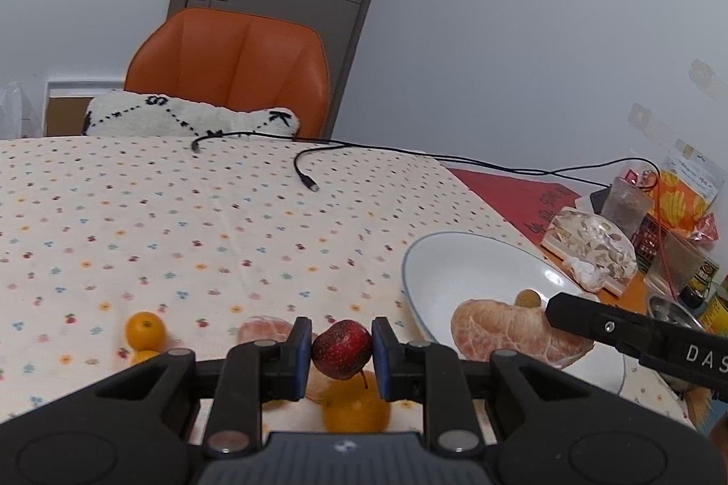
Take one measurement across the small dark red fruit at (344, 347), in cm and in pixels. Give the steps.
True size ≈ 2.3 cm
Edges: (319, 370), (366, 330)
Size in pixels = sqrt((366 - 319)^2 + (370 - 330)^2) = 62 px
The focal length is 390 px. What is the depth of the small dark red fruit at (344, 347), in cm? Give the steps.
Depth = focal length * true size / size in pixels = 390 * 2.3 / 62 = 14.5 cm
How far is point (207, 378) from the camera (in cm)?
9.4
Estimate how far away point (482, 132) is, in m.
1.149
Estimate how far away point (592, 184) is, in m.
0.837
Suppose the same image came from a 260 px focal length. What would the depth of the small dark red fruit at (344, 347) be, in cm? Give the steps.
Depth = focal length * true size / size in pixels = 260 * 2.3 / 62 = 9.6 cm
